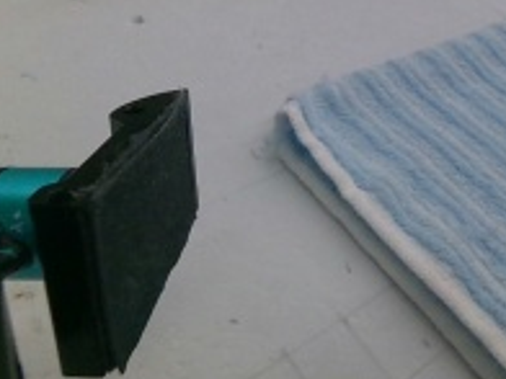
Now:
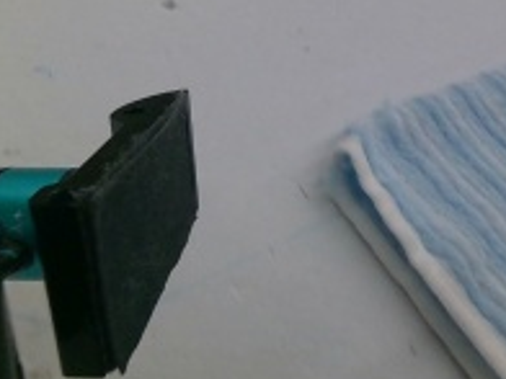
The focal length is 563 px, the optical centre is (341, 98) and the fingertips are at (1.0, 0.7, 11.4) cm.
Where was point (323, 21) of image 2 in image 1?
[274, 23]
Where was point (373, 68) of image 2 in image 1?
[315, 53]
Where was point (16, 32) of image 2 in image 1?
[6, 49]
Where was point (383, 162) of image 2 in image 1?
[322, 124]
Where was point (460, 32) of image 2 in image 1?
[398, 21]
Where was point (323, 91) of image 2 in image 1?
[271, 74]
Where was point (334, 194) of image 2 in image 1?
[280, 153]
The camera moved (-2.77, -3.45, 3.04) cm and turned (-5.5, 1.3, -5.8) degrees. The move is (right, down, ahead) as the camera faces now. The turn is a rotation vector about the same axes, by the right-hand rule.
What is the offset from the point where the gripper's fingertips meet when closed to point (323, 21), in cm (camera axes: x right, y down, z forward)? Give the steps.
Match in image 1: (274, 23)
Lens distortion: small
With the camera's turn undone = (274, 23) rotated by (5.5, -1.3, 5.8) degrees = (271, -40)
Parallax in y = -40 - 21 = -61 px
Pixels from centre = -40 - 98 = -138 px
Depth = (focal length * move down - pixels from centre * move ahead) / parallax = (563 * (-3.45) - (-138) * 3.04) / (-61) = (-1942.35 - (-419.52)) / (-61) = -1522.83 / (-61) = 25.0 cm
Right of the camera = (x - centre x) * depth / focal length = (323 - 341) * 25.0 / 563 = -0.8 cm
Down from the camera = (y - centre y) * depth / focal length = (21 - 98) * 25.0 / 563 = -3.4 cm
Offset = (right, down, depth) - fingertips = (-0.8, -3.4, 25.0) - (1.0, 0.7, 11.4) = (-1.8, -4.1, 13.6) cm
Would closing now pinch that exact spot? no
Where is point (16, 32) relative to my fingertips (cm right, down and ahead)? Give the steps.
Match in image 1: (6, 49)
Lens distortion: small
With the camera's turn undone = (6, 49) rotated by (5.5, -1.3, 5.8) degrees = (-7, -43)
Parallax in y = -43 - 32 = -75 px
Pixels from centre = -43 - 98 = -141 px
Depth = (focal length * move down - pixels from centre * move ahead) / parallax = (563 * (-3.45) - (-141) * 3.04) / (-75) = (-1942.35 - (-428.64)) / (-75) = -1513.71 / (-75) = 20.2 cm
Right of the camera = (x - centre x) * depth / focal length = (16 - 341) * 20.2 / 563 = -11.7 cm
Down from the camera = (y - centre y) * depth / focal length = (32 - 98) * 20.2 / 563 = -2.4 cm
Offset = (right, down, depth) - fingertips = (-11.7, -2.4, 20.2) - (1.0, 0.7, 11.4) = (-12.7, -3.1, 8.8) cm
Would closing now pinch that exact spot? no
